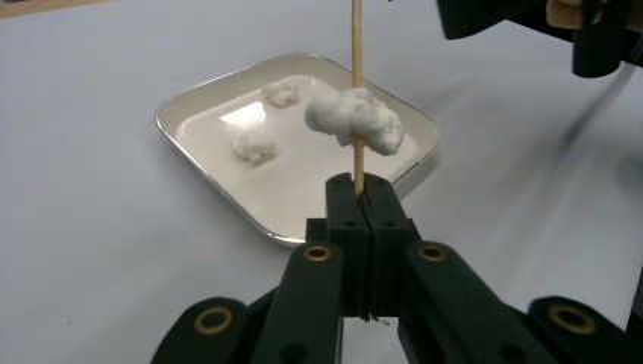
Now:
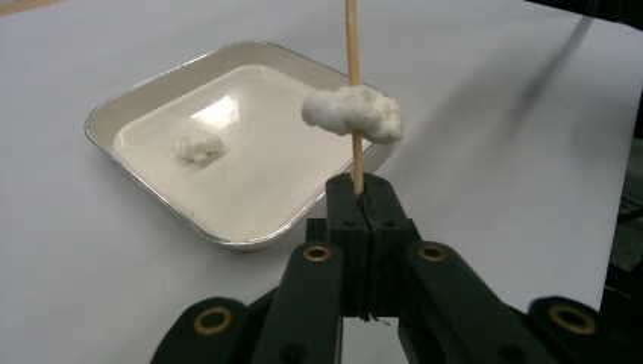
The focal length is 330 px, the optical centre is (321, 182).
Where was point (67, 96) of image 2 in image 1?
[134, 86]
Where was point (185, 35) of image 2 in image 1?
[241, 40]
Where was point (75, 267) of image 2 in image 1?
[140, 243]
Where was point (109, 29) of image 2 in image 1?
[173, 28]
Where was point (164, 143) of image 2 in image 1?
[221, 139]
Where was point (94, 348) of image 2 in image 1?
[157, 317]
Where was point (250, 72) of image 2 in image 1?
[302, 81]
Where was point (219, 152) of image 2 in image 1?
[272, 154]
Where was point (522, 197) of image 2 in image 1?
[553, 230]
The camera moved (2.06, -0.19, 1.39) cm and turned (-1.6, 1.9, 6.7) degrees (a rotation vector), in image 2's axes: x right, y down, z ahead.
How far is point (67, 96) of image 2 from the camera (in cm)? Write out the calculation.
In image 1: (134, 86)
Lens distortion: small
With the camera's turn undone = (134, 86) rotated by (1.6, -1.9, -6.7) degrees = (107, 98)
Disparity in x = 107 − 67 = 40 px
Pixels from centre = 107 − 321 = -214 px
Depth = (focal length × move right − pixels from centre × move ahead) ÷ disparity = (330 × 2.06 − (-214) × 1.39) ÷ 40 = (679.8 − (-297.46)) ÷ 40 = 977.26 ÷ 40 = 24.4 cm
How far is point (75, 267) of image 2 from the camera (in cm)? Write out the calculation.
In image 1: (140, 243)
Lens distortion: small
With the camera's turn undone = (140, 243) rotated by (1.6, -1.9, -6.7) degrees = (135, 256)
Disparity in x = 135 − 75 = 60 px
Pixels from centre = 135 − 321 = -186 px
Depth = (focal length × move right − pixels from centre × move ahead) ÷ disparity = (330 × 2.06 − (-186) × 1.39) ÷ 60 = (679.8 − (-258.54)) ÷ 60 = 938.34 ÷ 60 = 15.6 cm
